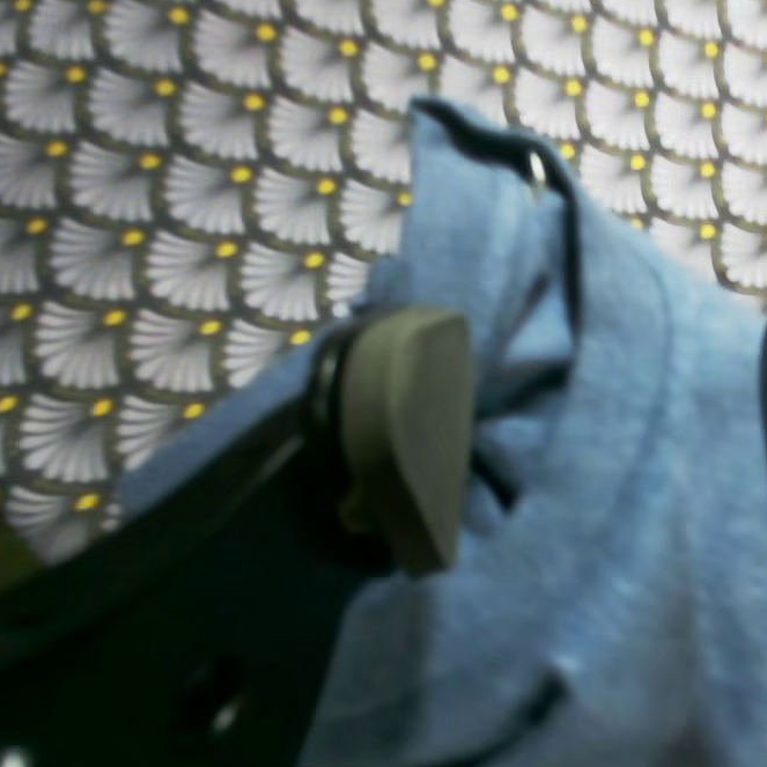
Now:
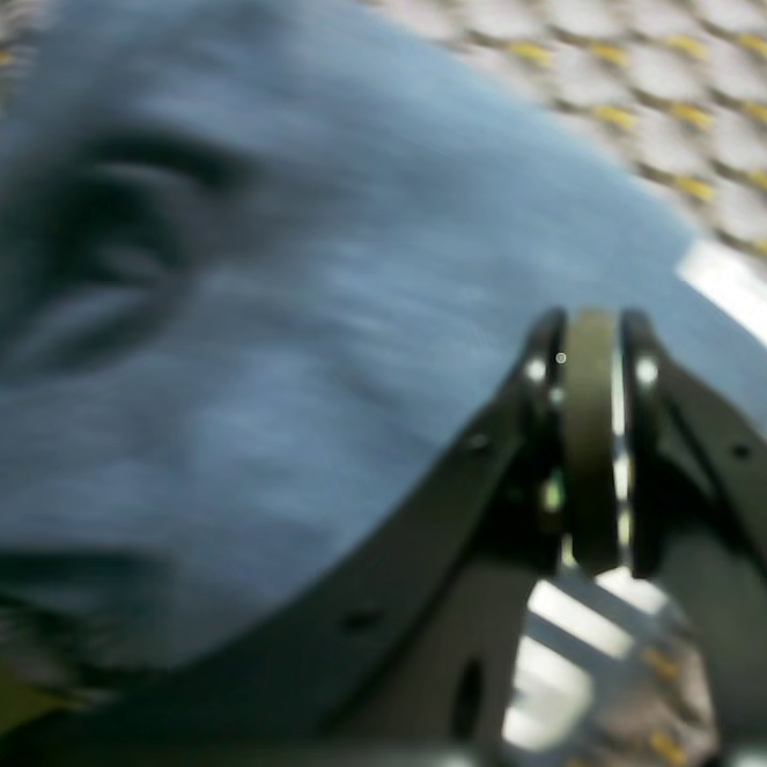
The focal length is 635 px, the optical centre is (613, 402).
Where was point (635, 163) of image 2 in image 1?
out of view
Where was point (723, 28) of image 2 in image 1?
out of view
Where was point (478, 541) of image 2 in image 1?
on the gripper
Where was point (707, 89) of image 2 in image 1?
out of view
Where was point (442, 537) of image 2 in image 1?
on the gripper
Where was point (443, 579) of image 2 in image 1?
on the gripper
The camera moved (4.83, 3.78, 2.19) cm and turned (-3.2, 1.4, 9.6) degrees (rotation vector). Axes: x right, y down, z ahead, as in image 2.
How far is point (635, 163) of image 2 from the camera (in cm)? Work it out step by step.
In image 1: out of view, so can't triangulate
Depth ≈ 21.9 cm
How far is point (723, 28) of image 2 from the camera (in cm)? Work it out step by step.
In image 1: out of view, so can't triangulate
Depth ≈ 23.2 cm
